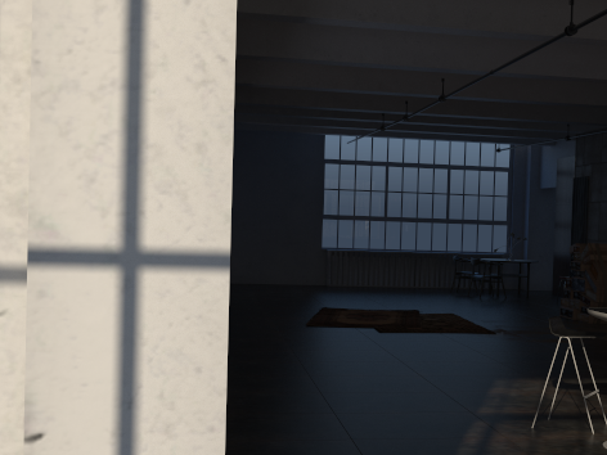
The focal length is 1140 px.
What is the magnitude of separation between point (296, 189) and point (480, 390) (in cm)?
1718

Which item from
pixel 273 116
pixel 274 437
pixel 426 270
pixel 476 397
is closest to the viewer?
pixel 274 437

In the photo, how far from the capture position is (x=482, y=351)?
13539 millimetres

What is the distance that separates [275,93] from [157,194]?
17.5 m

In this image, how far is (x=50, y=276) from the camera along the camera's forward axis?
2.44 m

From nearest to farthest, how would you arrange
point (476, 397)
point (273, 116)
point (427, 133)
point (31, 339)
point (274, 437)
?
1. point (31, 339)
2. point (274, 437)
3. point (476, 397)
4. point (273, 116)
5. point (427, 133)

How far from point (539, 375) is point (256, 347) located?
3664 millimetres

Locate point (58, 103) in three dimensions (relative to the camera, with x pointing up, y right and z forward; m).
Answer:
(0.25, -0.49, 2.44)

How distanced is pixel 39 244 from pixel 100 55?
16.0 inches

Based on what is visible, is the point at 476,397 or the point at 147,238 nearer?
the point at 147,238

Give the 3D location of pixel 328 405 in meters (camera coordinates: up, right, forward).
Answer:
(-1.46, 0.21, 9.35)

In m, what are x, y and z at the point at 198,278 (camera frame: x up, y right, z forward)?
(-0.11, -0.22, 2.47)

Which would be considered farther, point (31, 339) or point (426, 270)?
point (426, 270)

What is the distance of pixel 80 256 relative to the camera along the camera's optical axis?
2446 millimetres

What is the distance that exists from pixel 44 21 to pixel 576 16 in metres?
9.72

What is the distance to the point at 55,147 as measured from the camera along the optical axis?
2439 mm

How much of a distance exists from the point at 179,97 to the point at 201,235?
293mm

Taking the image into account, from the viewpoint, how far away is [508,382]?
10.9 metres

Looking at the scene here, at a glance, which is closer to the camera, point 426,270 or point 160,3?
point 160,3

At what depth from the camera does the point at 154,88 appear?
8.05 ft

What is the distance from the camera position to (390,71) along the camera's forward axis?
673 inches

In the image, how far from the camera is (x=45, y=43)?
2.44 m

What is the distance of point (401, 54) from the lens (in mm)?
14185
